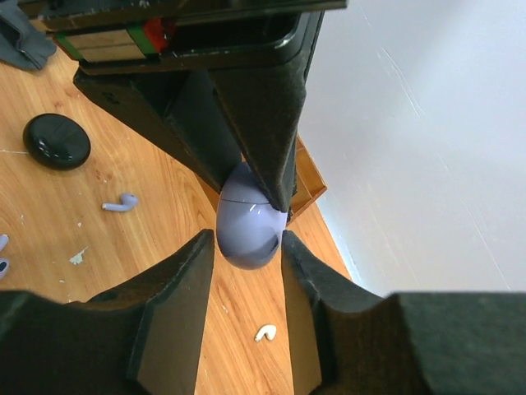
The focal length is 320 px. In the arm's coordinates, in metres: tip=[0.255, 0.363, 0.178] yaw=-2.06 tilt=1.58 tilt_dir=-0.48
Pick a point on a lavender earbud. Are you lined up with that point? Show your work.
Lavender earbud: at (128, 201)
Where the gripper would land if lowered vertically: (79, 320)
Gap right in the image ≈ 0.001 m
Gap up in the image ≈ 0.107 m
Image right, in the arm's axes = (cos(yaw), sin(yaw)) = (cos(-2.06), sin(-2.06)) = (-0.470, -0.883)
Image up, in the arm's axes = (-sin(yaw), cos(yaw)) = (0.883, -0.470)
Move = gap right * image right + gap up * image up = 0.001 * (-0.470, -0.883) + 0.107 * (0.883, -0.470) = (0.094, -0.051) m
New position = tip + move = (0.255, 0.363) + (0.094, -0.051) = (0.349, 0.312) m
Length of the move = sqrt(0.094^2 + (-0.051)^2) = 0.107 m
Lined up (within 0.02 m)? 0.107 >= 0.02, so no
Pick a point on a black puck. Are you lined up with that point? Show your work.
Black puck: at (57, 143)
Where the gripper would land if lowered vertically: (79, 320)
Gap right in the image ≈ -0.072 m
Gap up in the image ≈ 0.114 m
Image right, in the arm's axes = (cos(yaw), sin(yaw)) = (cos(-2.06), sin(-2.06)) = (-0.470, -0.883)
Image up, in the arm's axes = (-sin(yaw), cos(yaw)) = (0.883, -0.470)
Move = gap right * image right + gap up * image up = -0.072 * (-0.470, -0.883) + 0.114 * (0.883, -0.470) = (0.135, 0.010) m
New position = tip + move = (0.255, 0.363) + (0.135, 0.010) = (0.390, 0.373) m
Length of the move = sqrt(0.135^2 + 0.010^2) = 0.135 m
Lined up (within 0.02 m)? 0.135 >= 0.02, so no
